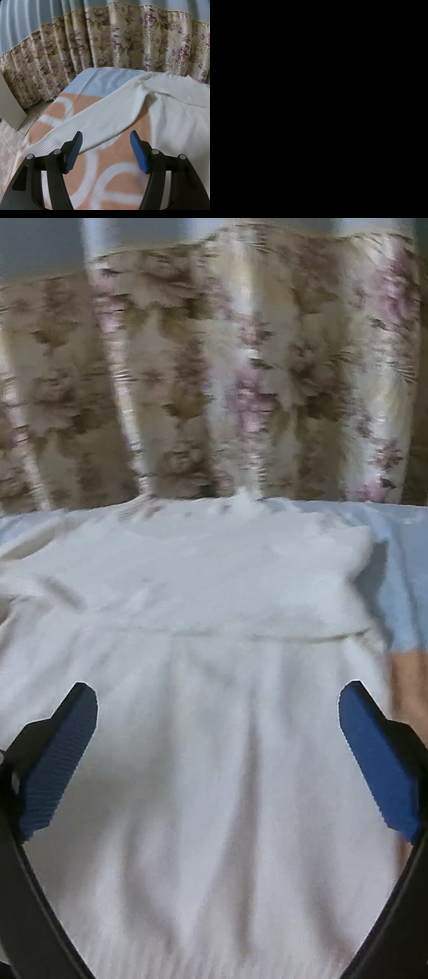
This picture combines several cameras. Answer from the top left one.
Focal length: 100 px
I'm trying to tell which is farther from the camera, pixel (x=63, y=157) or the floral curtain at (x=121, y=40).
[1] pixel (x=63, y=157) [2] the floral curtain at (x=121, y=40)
[2] the floral curtain at (x=121, y=40)

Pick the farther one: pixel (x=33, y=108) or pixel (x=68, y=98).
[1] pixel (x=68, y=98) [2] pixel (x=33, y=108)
[2] pixel (x=33, y=108)

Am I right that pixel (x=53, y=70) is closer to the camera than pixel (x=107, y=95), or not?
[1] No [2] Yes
[1] No

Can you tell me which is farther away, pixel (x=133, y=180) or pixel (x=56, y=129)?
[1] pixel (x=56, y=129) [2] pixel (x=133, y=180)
[1] pixel (x=56, y=129)

